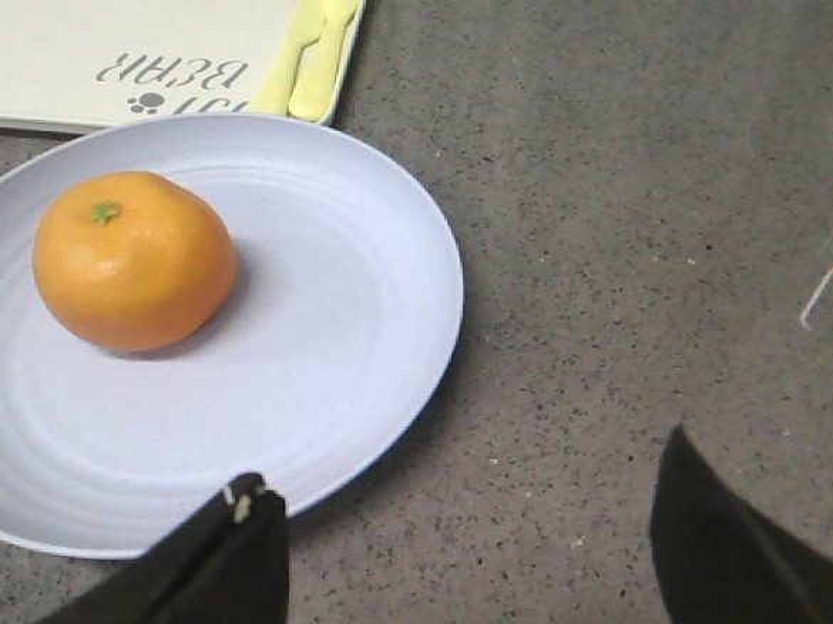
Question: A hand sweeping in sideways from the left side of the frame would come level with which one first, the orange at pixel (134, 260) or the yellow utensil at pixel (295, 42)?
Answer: The orange.

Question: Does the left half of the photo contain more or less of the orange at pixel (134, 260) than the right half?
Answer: More.

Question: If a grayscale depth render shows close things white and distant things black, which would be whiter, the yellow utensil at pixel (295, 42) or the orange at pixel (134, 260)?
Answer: The orange.

